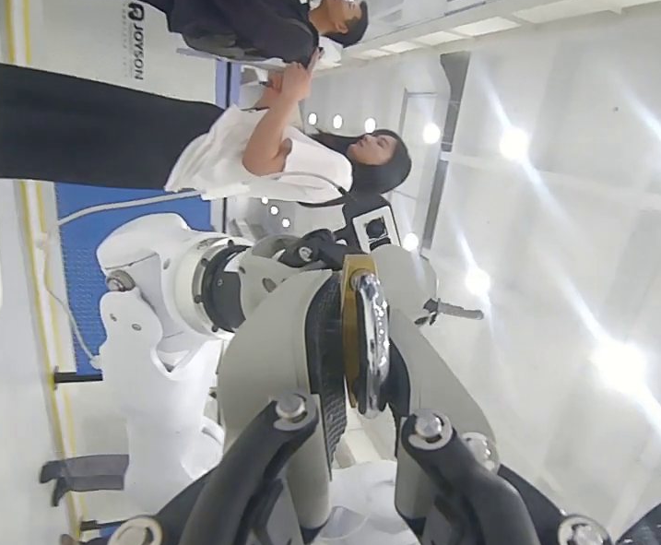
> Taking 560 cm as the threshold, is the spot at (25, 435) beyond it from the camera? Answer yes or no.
No.
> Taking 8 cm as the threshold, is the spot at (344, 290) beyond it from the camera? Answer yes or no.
Yes.
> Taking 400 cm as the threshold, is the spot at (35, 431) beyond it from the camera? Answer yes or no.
No.
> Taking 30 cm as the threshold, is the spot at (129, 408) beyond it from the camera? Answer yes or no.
Yes.
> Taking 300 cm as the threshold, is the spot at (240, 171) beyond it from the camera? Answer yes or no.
No.
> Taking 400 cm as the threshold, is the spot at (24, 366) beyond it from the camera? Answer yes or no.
No.
